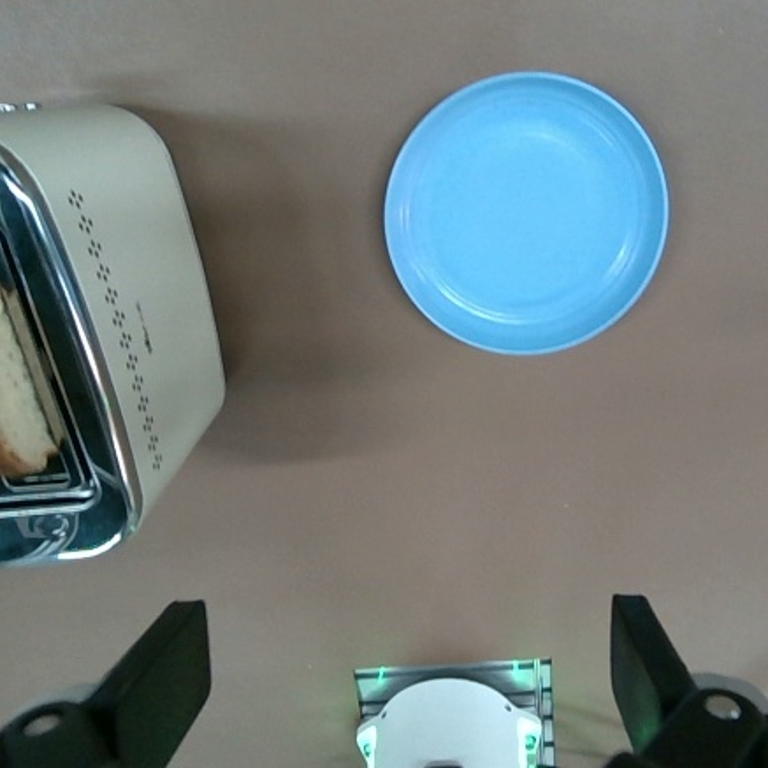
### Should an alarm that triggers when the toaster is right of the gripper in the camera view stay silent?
yes

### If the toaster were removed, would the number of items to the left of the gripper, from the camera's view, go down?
yes

